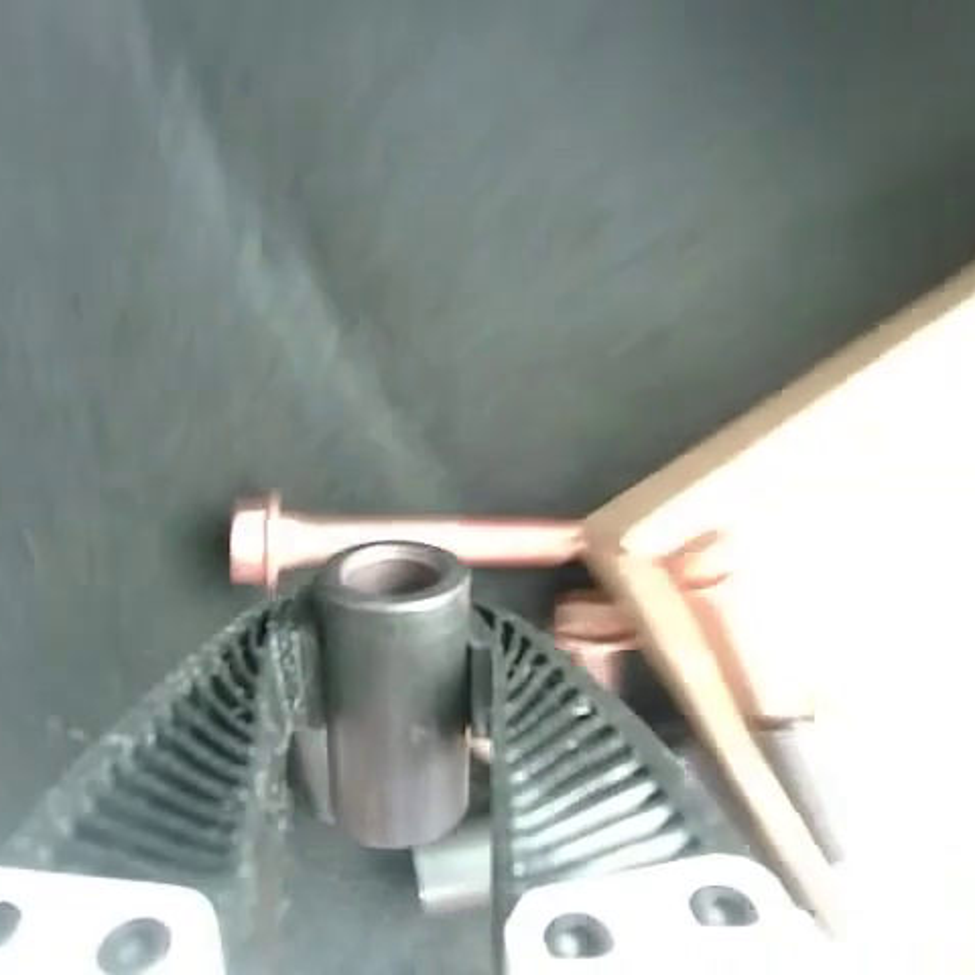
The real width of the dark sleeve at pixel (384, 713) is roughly 0.019 metres.
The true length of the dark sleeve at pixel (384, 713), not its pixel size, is 0.043 metres.
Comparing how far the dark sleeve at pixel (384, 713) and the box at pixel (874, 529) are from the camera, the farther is the box.
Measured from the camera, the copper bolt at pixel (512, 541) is 0.215 metres away.
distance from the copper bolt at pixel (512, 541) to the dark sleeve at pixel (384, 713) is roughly 0.097 metres
